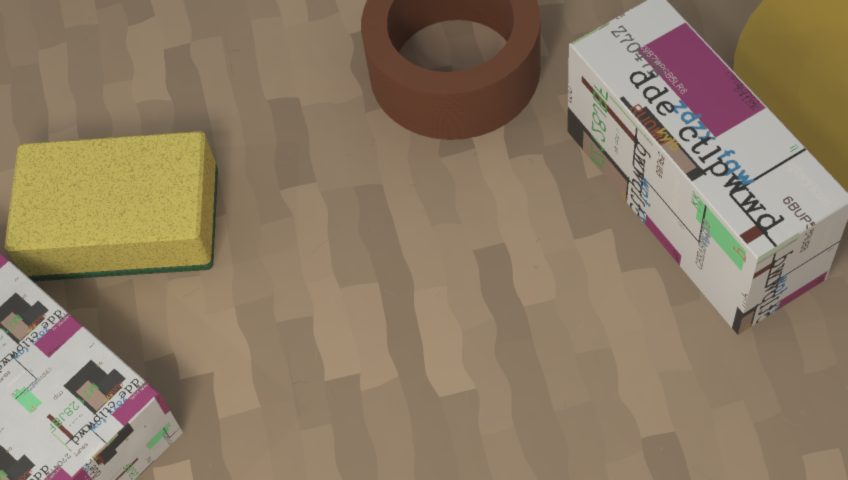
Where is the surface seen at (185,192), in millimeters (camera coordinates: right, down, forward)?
(-136, -27, 812)

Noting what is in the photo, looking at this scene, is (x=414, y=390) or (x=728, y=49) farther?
(x=728, y=49)

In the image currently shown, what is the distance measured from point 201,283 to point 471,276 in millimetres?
157

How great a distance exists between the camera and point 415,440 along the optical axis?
0.769m

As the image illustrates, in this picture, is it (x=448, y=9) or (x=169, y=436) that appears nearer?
(x=169, y=436)

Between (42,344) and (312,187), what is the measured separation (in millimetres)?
189

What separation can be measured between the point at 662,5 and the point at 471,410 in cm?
24.8

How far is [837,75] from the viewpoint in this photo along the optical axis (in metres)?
0.860

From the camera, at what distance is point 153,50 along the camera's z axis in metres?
0.915

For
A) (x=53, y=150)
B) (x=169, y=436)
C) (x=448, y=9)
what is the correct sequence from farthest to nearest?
1. (x=448, y=9)
2. (x=53, y=150)
3. (x=169, y=436)

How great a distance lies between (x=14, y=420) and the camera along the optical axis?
733 mm

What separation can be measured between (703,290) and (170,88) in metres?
0.355

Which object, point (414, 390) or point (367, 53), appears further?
point (367, 53)

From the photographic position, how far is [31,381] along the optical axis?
743mm

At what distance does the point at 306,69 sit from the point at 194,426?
245 mm

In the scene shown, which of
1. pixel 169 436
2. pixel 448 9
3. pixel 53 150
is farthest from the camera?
pixel 448 9

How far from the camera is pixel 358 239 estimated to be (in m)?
0.834

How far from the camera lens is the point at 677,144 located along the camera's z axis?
2.447 ft

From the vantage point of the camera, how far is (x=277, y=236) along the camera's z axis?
2.753 feet

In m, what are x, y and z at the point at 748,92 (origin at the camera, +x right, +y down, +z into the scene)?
(0.173, -0.079, 0.758)

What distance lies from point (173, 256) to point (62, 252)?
6.2cm

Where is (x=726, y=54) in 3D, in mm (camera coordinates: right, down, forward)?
(187, -114, 879)

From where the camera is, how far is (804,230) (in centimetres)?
71.6
